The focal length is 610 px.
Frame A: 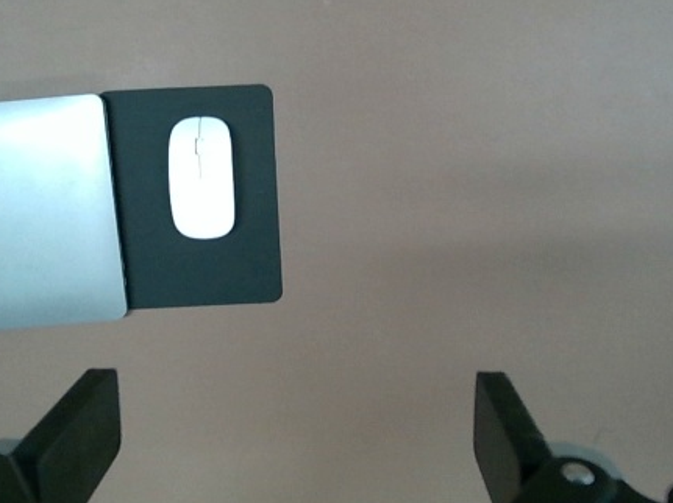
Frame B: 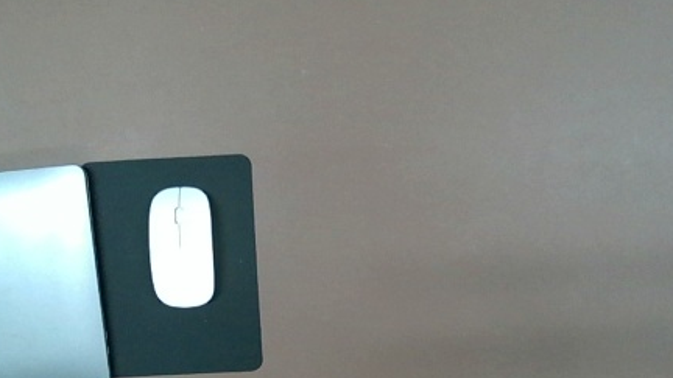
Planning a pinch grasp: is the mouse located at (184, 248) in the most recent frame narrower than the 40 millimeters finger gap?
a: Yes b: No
b
